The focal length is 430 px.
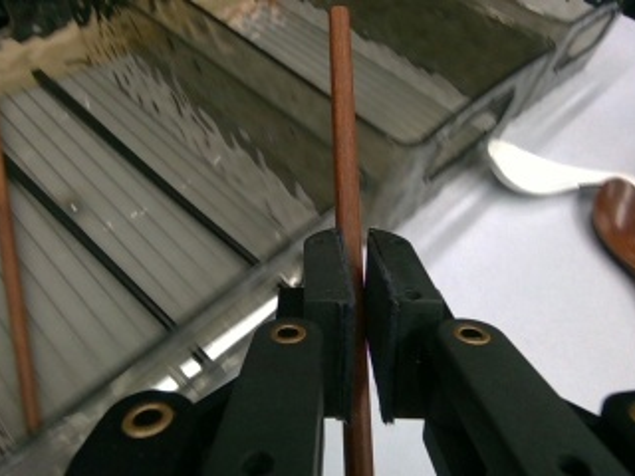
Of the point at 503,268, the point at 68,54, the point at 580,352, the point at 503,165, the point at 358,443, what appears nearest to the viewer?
the point at 358,443

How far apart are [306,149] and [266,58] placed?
0.191 ft

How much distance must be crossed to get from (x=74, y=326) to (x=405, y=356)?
0.17m

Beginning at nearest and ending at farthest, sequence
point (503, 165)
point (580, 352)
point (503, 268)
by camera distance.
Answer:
point (580, 352) < point (503, 268) < point (503, 165)

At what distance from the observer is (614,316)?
23.7 centimetres

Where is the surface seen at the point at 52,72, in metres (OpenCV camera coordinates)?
(-0.182, -0.114, 0.293)

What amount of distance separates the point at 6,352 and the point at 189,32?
0.19 m

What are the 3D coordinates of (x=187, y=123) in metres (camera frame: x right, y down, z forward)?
(-0.076, -0.067, 0.252)

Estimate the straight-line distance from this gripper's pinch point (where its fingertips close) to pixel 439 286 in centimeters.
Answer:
13.5

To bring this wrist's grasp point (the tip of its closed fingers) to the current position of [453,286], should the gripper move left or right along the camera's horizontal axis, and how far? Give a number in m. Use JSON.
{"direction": "right", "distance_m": 0.065}

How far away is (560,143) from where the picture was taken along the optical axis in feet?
1.06

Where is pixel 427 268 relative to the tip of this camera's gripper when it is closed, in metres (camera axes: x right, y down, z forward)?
(0.052, 0.010, 0.127)

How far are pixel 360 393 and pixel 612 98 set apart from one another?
0.40 meters

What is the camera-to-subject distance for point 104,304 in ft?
0.66

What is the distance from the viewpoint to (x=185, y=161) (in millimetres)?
262

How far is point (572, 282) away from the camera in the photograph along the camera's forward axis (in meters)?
0.25

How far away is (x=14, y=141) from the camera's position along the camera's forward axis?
0.26 metres

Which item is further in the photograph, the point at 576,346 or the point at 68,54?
the point at 68,54

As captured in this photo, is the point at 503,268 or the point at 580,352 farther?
the point at 503,268

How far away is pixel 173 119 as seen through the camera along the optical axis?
0.26 m

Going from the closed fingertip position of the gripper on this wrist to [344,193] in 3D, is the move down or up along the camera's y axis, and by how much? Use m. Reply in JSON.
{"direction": "up", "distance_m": 0.019}

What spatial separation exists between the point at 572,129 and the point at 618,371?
7.88 inches

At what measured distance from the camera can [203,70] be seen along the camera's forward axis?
0.684 feet

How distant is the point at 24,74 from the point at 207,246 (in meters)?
0.19

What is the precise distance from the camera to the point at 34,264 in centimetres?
21.0

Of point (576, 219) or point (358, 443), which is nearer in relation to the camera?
point (358, 443)

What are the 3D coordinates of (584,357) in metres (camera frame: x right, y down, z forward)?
(0.137, 0.062, 0.220)
